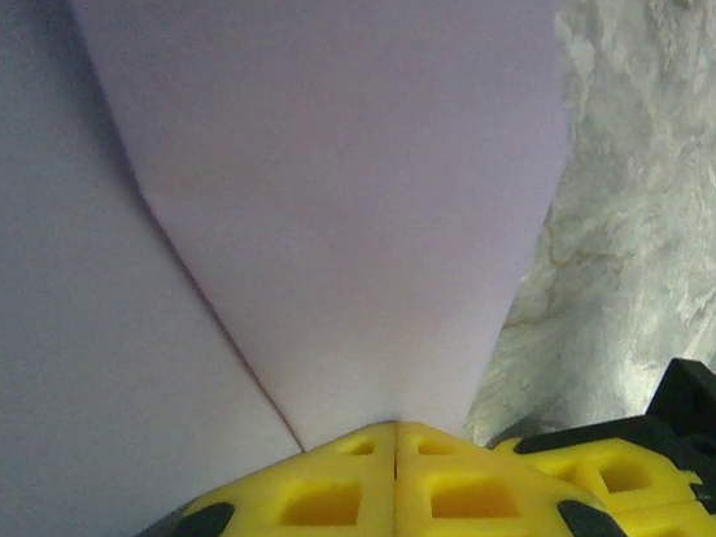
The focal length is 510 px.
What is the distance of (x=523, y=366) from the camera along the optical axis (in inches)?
5.15

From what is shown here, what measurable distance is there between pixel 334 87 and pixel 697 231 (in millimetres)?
238

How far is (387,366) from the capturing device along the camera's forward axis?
0.086m

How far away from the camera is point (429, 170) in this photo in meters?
0.078

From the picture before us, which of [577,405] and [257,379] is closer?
[257,379]

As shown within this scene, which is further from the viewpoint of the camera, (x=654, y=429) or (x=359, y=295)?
(x=654, y=429)

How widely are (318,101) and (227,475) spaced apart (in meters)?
0.050

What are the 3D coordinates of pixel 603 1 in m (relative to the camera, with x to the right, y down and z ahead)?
(0.051, -0.055, 0.101)

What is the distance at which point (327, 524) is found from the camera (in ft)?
0.239

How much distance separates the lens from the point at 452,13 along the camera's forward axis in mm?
72

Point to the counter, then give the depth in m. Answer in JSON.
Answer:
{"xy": [651, 180], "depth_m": 0.160}

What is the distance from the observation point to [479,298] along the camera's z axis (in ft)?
0.335

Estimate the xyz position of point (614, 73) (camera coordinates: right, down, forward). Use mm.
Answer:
(60, -46, 115)

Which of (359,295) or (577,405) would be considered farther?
(577,405)

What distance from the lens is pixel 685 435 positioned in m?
0.135

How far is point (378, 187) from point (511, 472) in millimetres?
44

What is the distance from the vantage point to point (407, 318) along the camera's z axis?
8.6 cm

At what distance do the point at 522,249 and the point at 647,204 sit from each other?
0.084 meters
